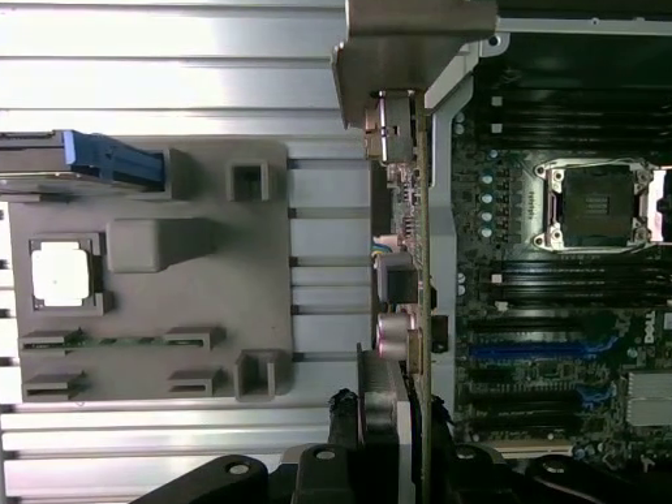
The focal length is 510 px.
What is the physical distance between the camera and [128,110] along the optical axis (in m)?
0.417

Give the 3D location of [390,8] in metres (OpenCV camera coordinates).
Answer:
(0.010, -0.043, 0.091)

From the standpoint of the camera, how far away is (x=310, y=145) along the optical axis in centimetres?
41.7

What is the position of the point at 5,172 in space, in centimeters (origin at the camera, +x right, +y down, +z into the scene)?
(-16.6, -4.0, 26.6)

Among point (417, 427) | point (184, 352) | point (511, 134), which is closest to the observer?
point (417, 427)

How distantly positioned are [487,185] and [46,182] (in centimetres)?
29.9

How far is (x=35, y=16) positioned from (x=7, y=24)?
0.90 inches

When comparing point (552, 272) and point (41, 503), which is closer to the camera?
point (552, 272)

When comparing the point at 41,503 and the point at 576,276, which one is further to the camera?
the point at 41,503

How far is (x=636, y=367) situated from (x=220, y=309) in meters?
0.345

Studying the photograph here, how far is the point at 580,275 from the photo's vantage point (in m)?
0.400

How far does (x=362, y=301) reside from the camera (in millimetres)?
425

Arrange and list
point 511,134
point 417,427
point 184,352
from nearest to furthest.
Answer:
point 417,427 → point 511,134 → point 184,352

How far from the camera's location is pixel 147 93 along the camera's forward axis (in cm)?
41.6

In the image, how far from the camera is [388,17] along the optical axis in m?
0.092

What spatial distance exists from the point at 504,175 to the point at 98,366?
359mm

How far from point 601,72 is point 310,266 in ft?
0.837

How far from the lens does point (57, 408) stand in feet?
1.422

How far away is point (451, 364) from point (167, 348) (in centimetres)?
23.6

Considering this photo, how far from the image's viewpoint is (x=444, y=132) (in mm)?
264

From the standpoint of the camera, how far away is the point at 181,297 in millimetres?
420

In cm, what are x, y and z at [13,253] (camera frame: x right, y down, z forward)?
(-25.4, 0.1, 41.7)
